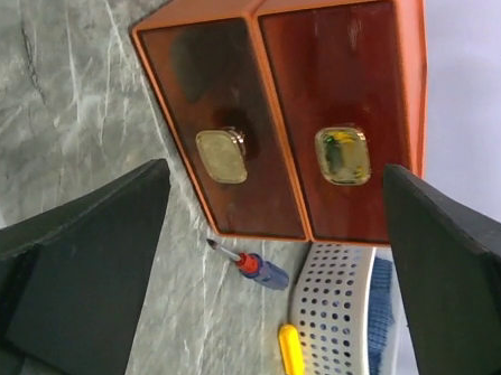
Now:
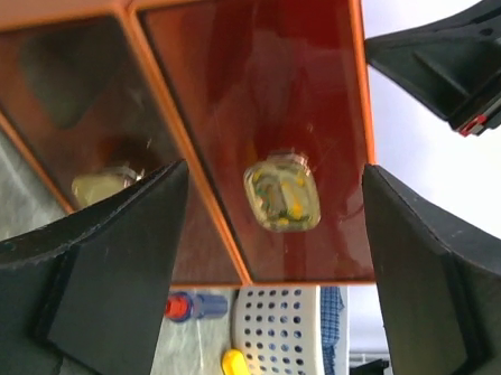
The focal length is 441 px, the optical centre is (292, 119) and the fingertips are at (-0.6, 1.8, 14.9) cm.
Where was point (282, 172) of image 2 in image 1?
[342, 135]
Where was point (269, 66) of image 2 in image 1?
[339, 60]
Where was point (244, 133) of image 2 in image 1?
[319, 108]
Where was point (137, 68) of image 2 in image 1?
[252, 57]
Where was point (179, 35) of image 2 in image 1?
[281, 34]
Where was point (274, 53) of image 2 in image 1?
[343, 50]
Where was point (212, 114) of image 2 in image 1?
[298, 92]
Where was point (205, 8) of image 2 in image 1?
[299, 17]
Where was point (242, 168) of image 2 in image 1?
[315, 134]
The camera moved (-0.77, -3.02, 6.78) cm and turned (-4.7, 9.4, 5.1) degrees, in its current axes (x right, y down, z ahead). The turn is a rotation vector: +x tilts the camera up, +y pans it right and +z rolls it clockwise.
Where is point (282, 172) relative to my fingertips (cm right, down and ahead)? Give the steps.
Match in image 1: (342, 135)
Lens distortion: small
With the camera's turn undone = (342, 135) rotated by (4.7, -9.4, -5.1) degrees = (269, 98)
Disparity in y = 98 - 172 = -74 px
Pixels from centre = 98 - 119 = -21 px
Depth = (focal length * move down - pixels from centre * move ahead) / disparity = (441 * (-3.02) - (-21) * 6.78) / (-74) = (-1331.82 - (-142.38)) / (-74) = -1189.44 / (-74) = 16.1 cm
Right of the camera = (x - centre x) * depth / focal length = (282 - 292) * 16.1 / 441 = -0.4 cm
Down from the camera = (y - centre y) * depth / focal length = (172 - 119) * 16.1 / 441 = 1.9 cm
From the fingertips = (right, down, depth) - fingertips = (-0.4, 1.9, 16.1) - (-0.6, 1.8, 14.9) = (0.2, 0.1, 1.2) cm
Would the fingertips close on that exact spot? maybe
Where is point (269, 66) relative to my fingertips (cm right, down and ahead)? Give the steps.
Match in image 1: (339, 60)
Lens distortion: small
With the camera's turn undone = (339, 60) rotated by (4.7, -9.4, -5.1) degrees = (260, 22)
Disparity in y = 22 - 66 = -44 px
Pixels from centre = 22 - 119 = -97 px
Depth = (focal length * move down - pixels from centre * move ahead) / disparity = (441 * (-3.02) - (-97) * 6.78) / (-44) = (-1331.82 - (-657.66)) / (-44) = -674.16 / (-44) = 15.3 cm
Right of the camera = (x - centre x) * depth / focal length = (269 - 292) * 15.3 / 441 = -0.8 cm
Down from the camera = (y - centre y) * depth / focal length = (66 - 119) * 15.3 / 441 = -1.8 cm
From the fingertips = (right, down, depth) - fingertips = (-0.8, -1.8, 15.3) - (-0.6, 1.8, 14.9) = (-0.2, -3.6, 0.4) cm
Would the fingertips close on that exact spot? no
